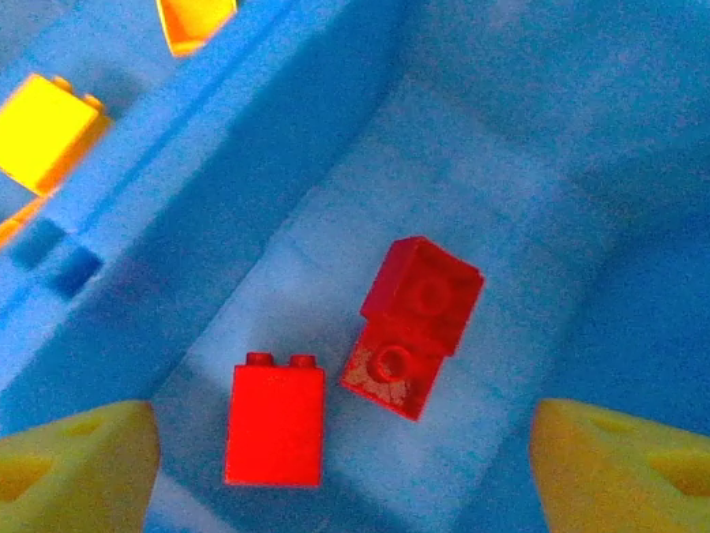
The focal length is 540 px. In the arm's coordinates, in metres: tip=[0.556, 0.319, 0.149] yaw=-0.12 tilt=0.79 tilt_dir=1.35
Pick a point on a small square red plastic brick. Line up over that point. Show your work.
Small square red plastic brick: at (277, 401)
Spot straight below the gripper: (316, 418)
Error right in the image ≈ -0.013 m
Error up in the image ≈ 0.006 m
Image right, in the arm's axes = (cos(yaw), sin(yaw)) = (cos(-0.12), sin(-0.12)) = (0.993, -0.120)
Image up, in the arm's axes = (-sin(yaw), cos(yaw)) = (0.120, 0.993)
Move = error right × image right + error up × image up = -0.013 × (0.993, -0.120) + 0.006 × (0.120, 0.993) = (-0.012, 0.008) m
Goal = tip + move = (0.556, 0.319) + (-0.012, 0.008) = (0.544, 0.327) m
Length of the move = √((-0.012)² + 0.008²) = 0.014 m
Lined up before the move (within 0.02 m)? 0.014 < 0.02, so yes
